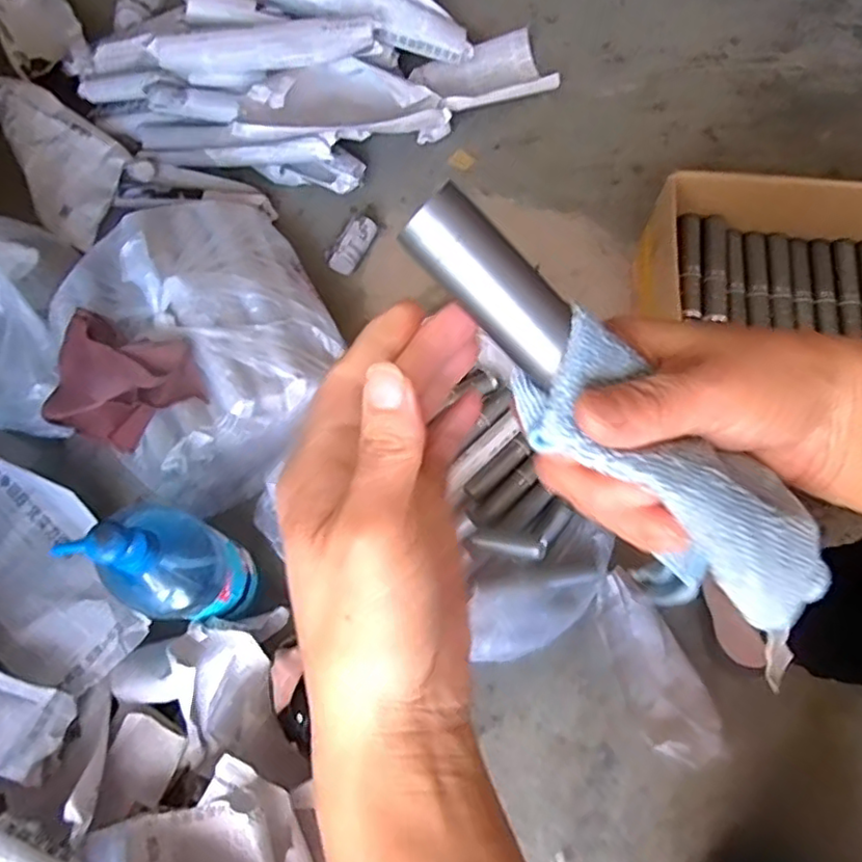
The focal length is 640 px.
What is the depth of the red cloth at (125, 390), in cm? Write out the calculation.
Edge pixels: (59, 355), (207, 400)
Real size ~ 15.6 cm
Apparent size = sqrt((207 - 59)**2 + (400 - 355)**2) = 155 px
Depth = focal length * real size / apparent size = 640 * 15.6 / 155 = 64.4 cm
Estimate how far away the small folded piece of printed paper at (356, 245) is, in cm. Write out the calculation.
Edge pixels: (369, 217), (335, 272)
Real size ~ 8.4 cm
Apparent size = sqrt((369 - 335)**2 + (272 - 217)**2) = 65 px
Depth = focal length * real size / apparent size = 640 * 8.4 / 65 = 82.7 cm
